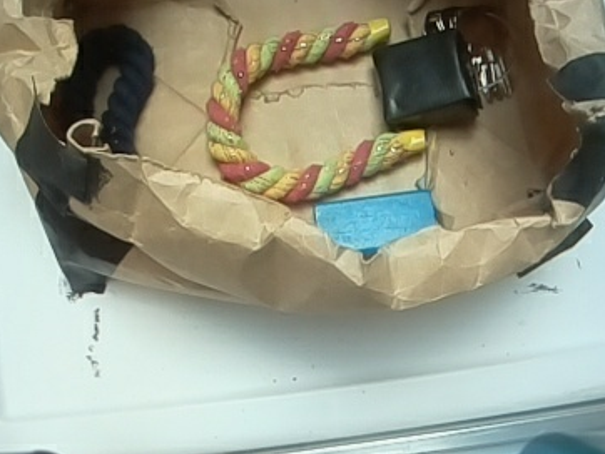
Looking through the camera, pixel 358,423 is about 29.1 centimetres away.
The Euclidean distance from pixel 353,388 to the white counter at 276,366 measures 4.4 centimetres.
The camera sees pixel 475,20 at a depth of 32.1 centimetres.
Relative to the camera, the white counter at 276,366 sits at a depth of 29.7 centimetres.
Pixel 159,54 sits 31.7 centimetres from the camera.
